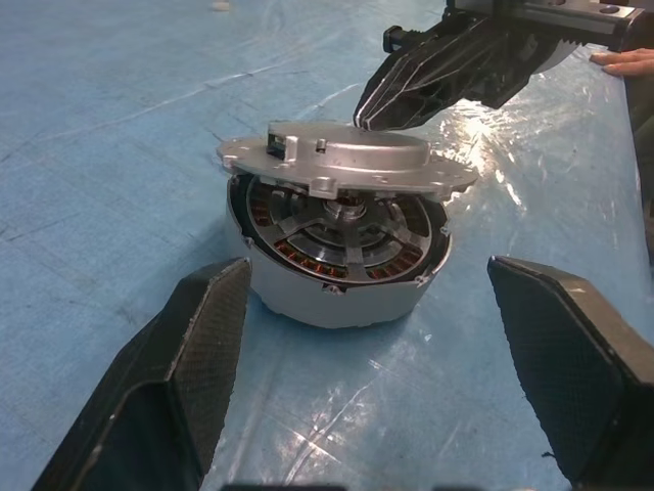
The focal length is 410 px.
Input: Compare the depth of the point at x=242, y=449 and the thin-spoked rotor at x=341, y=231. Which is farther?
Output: thin-spoked rotor at x=341, y=231
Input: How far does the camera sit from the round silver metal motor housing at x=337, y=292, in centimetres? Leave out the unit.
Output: 13.7
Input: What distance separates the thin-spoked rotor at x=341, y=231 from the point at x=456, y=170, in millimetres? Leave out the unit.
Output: 47
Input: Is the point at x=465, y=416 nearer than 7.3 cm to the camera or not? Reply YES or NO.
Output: NO
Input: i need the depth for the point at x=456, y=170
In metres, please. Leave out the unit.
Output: 0.139
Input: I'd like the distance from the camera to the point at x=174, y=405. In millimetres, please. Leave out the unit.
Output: 61
